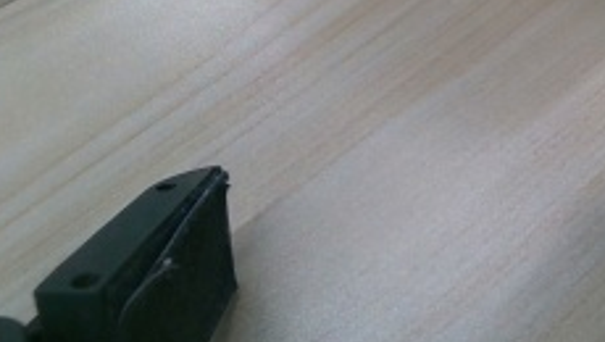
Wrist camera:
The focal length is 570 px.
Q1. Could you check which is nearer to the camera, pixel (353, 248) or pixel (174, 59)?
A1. pixel (353, 248)

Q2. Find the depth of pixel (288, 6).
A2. 13.7 centimeters

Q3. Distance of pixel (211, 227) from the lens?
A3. 8.8 centimeters

